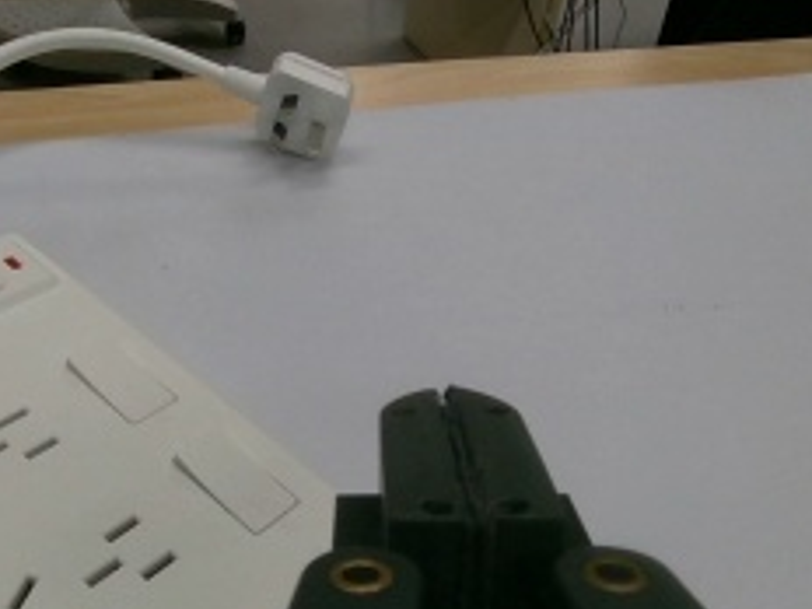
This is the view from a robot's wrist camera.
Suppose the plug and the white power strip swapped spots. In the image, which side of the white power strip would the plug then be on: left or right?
left

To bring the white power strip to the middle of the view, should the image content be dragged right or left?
right

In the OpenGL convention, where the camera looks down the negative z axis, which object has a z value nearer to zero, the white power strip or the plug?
the white power strip

